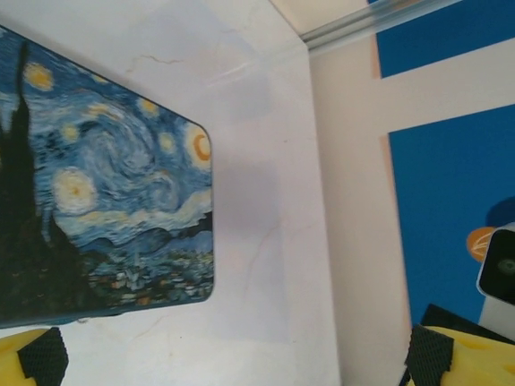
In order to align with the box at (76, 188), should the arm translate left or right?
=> left
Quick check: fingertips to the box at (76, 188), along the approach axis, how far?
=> around 91 mm
